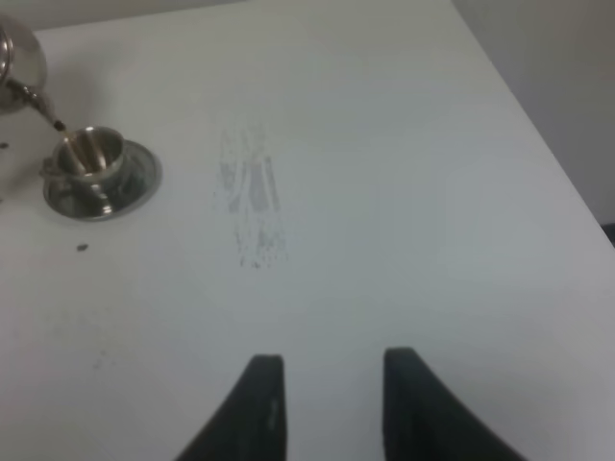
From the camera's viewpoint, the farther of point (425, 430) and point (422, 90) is point (422, 90).
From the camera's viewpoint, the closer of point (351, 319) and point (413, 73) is point (351, 319).
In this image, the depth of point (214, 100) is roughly 0.56 m.
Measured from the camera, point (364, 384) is 0.37 m away.
